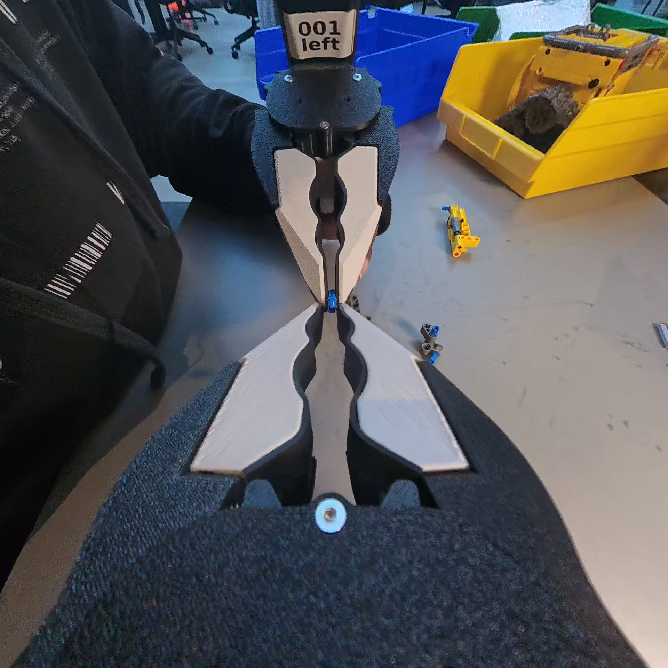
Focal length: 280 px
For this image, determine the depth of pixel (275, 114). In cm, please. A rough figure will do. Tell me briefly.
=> Pixel (275, 114) sits about 17 cm away.
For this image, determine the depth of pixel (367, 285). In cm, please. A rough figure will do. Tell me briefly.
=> Pixel (367, 285) sits about 27 cm away.
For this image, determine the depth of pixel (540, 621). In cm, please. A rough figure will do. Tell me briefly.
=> Pixel (540, 621) sits about 4 cm away.
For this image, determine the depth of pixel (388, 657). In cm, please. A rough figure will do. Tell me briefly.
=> Pixel (388, 657) sits about 4 cm away.
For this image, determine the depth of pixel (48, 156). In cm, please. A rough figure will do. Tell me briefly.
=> Pixel (48, 156) sits about 15 cm away.
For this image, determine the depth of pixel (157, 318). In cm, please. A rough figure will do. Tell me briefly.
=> Pixel (157, 318) sits about 23 cm away.
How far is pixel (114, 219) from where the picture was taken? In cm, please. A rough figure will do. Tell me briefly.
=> 19 cm from the camera.
